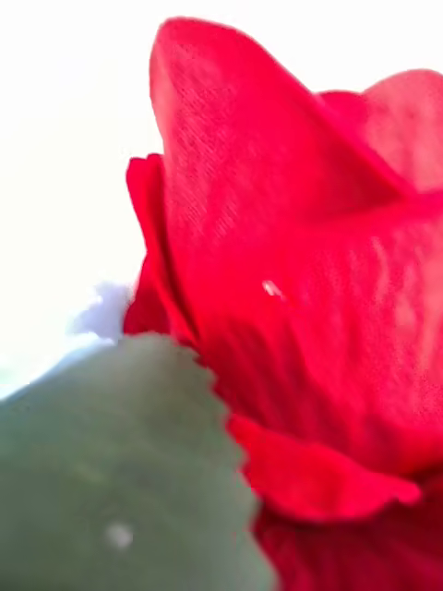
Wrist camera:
Q1. depth from camera for point [65, 102]
Give it in m. Tell me briefly.
A1. Point [65, 102] appears at a camera distance of 0.088m.

Q2. Using depth, how far is point [65, 102] from point [69, 94] (m)? Tell me briefly.
A2. The distance from point [65, 102] to point [69, 94] is 0.002m.

Q3. Quick one: depth of point [69, 94] (m)? Tell me briefly.
A3. In this image, the depth of point [69, 94] is roughly 0.088m.

